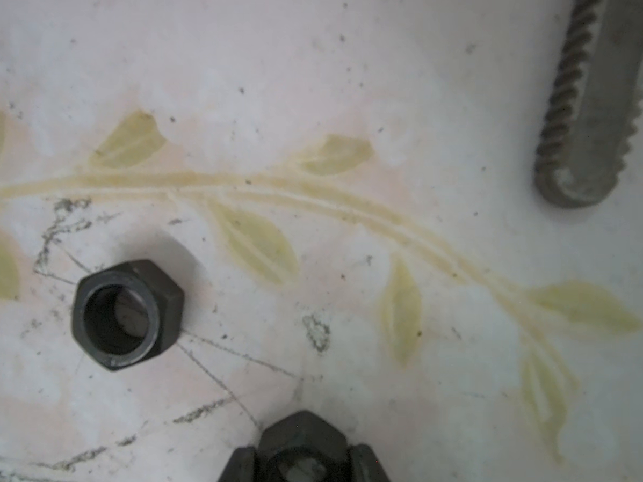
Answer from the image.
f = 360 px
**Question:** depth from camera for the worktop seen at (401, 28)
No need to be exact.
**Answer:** 0.10 meters

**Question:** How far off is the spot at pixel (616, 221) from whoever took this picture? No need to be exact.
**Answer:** 0.10 meters

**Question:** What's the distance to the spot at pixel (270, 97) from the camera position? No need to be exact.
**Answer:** 0.10 meters

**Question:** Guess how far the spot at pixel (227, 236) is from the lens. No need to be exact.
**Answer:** 0.10 meters

